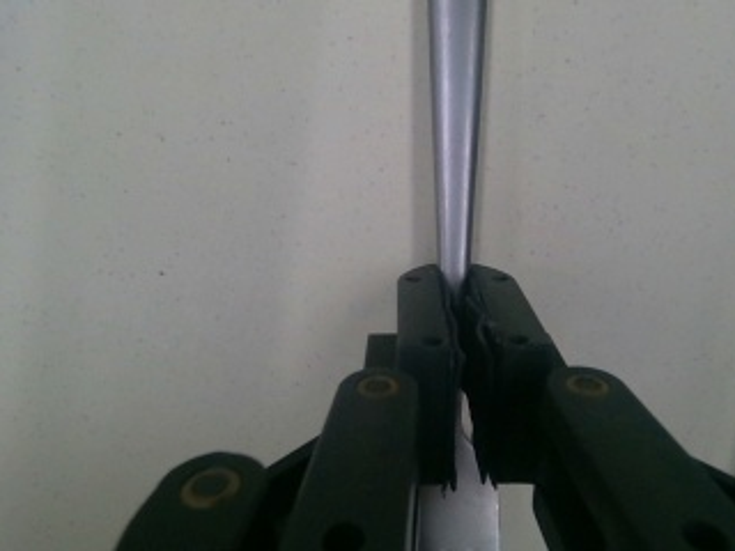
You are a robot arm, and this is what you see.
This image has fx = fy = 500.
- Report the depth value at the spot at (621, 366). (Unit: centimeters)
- 11.1 centimeters
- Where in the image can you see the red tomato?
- no red tomato visible
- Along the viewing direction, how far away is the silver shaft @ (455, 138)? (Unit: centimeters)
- 9.3 centimeters
